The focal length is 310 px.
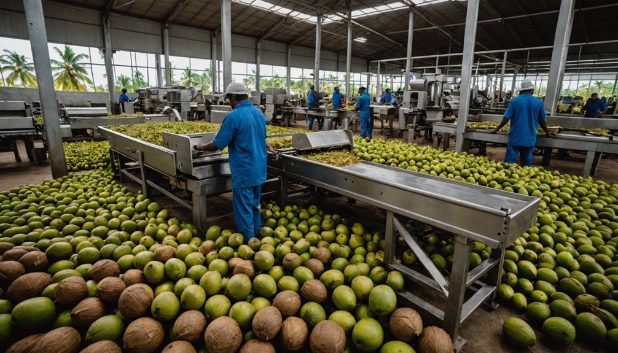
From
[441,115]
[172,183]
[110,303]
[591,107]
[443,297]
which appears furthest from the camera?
[591,107]

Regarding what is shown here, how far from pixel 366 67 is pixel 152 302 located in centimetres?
3765

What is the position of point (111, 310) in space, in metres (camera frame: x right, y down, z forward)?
(-1.42, 0.96, 2.20)

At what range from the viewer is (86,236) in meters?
3.17

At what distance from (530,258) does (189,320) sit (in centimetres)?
315

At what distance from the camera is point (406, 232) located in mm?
2643

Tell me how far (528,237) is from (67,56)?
29970 mm

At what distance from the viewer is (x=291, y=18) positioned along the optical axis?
2209 cm

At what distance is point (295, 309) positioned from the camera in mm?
2221

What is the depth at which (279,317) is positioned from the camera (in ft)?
6.79

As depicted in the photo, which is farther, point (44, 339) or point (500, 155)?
point (500, 155)

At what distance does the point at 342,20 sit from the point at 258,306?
21.5 metres

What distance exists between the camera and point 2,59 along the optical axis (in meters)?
23.2

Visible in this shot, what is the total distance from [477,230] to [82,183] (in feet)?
19.6

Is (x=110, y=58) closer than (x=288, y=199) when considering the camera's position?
No

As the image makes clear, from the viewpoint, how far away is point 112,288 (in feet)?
7.13

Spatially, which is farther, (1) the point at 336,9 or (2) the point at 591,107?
(1) the point at 336,9

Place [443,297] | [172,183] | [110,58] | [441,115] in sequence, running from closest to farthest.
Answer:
[443,297] < [172,183] < [441,115] < [110,58]

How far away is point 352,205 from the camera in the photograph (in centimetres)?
530

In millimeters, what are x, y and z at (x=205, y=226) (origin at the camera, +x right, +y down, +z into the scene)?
(-1280, 615, 3787)

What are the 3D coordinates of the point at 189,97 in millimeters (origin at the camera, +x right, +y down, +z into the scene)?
(-4012, -2661, 10281)

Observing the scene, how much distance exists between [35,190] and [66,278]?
3.34 m

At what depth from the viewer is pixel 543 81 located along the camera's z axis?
1390 inches
